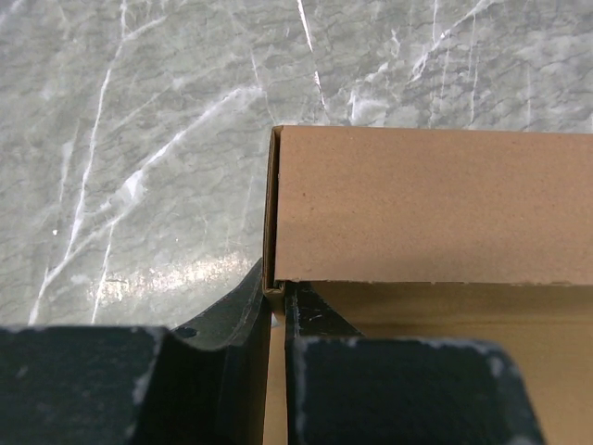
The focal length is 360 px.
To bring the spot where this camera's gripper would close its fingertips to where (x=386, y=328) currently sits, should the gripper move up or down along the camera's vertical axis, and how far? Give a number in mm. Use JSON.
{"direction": "down", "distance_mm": 34}

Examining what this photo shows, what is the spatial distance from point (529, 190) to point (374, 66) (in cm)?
14.6

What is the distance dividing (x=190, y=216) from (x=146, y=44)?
0.367 ft

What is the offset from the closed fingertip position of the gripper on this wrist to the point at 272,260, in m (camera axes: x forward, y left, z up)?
(-0.045, 0.001, 0.008)

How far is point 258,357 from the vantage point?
0.099 metres

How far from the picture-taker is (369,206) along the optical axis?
3.94 inches

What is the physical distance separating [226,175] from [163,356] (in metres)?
0.168

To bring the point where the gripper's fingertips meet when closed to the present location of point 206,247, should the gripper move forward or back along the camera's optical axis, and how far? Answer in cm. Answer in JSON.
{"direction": "forward", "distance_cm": 4.2}

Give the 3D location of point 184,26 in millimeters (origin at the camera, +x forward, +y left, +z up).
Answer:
(220, 68, 122)

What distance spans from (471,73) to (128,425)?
0.250m

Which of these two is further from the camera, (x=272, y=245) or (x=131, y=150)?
(x=131, y=150)

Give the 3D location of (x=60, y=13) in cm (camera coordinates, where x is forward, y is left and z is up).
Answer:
(21.9, 14.3, 12.9)

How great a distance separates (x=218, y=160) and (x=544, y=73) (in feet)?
0.677

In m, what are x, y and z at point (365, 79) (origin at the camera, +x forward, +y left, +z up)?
(0.217, -0.042, 0.087)

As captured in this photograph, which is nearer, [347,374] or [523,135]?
[347,374]

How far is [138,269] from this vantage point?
188 millimetres

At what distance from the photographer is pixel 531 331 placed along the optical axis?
187 mm

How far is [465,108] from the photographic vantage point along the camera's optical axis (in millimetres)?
215

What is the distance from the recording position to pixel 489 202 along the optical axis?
0.101 meters

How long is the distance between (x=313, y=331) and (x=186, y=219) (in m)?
0.135

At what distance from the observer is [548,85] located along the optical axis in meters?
0.220

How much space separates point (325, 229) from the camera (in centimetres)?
9.7

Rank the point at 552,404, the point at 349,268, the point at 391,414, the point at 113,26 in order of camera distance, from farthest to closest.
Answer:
the point at 113,26, the point at 552,404, the point at 349,268, the point at 391,414

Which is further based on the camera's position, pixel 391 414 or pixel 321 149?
pixel 321 149

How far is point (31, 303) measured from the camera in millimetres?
182

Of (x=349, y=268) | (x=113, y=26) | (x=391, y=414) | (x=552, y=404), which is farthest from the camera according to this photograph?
(x=113, y=26)

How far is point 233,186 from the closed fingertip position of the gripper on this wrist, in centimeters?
6.9
